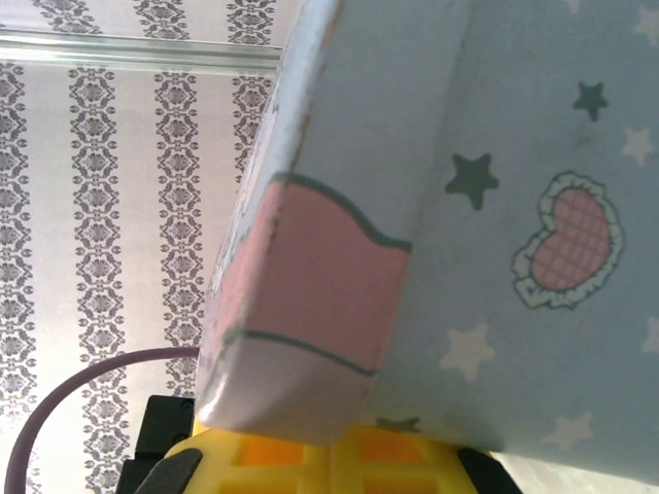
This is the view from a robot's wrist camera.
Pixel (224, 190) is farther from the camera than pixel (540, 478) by 577 mm.
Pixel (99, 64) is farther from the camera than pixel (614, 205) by 617 mm.
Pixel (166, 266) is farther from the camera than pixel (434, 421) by 640 mm.
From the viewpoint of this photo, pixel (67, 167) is 667 mm away.
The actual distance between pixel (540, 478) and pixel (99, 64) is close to 806 mm.
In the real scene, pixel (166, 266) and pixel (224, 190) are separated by 167 mm, point to point.
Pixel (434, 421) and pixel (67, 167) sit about 773 mm from each other.
